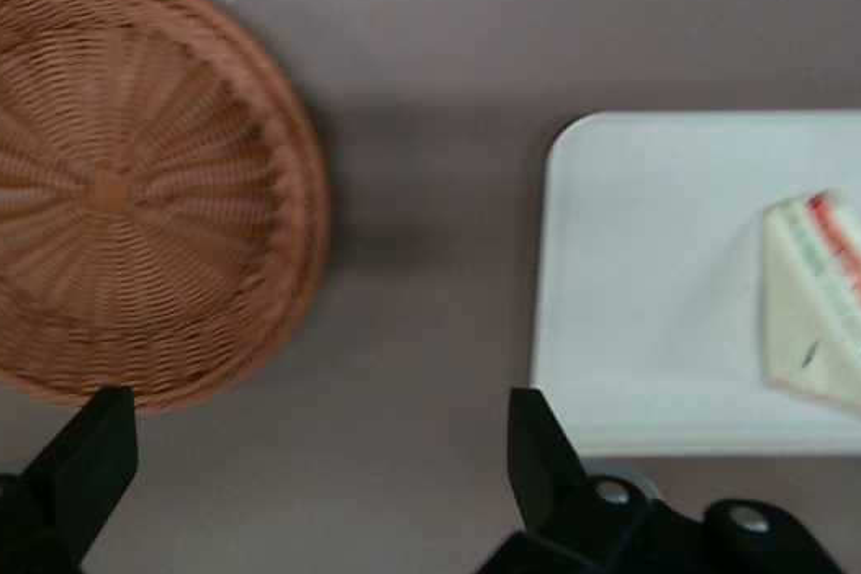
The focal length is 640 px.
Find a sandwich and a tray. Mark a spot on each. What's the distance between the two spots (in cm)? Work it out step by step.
Sandwich: pixel (832, 308), depth ≈ 40.4 cm
Tray: pixel (649, 283), depth ≈ 45.8 cm
Offset across the image ≈ 9.5 cm
Depth offset = 45.8 - 40.4 = 5.4 cm
Total distance = √(offset across the image² + depth offset²) = √(9.5² + 5.4²) = 10.9 cm
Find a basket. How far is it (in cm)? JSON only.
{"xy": [92, 177], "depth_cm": 42.5}
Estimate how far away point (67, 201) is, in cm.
43.1
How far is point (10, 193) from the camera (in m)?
0.43
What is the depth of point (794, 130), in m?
0.43
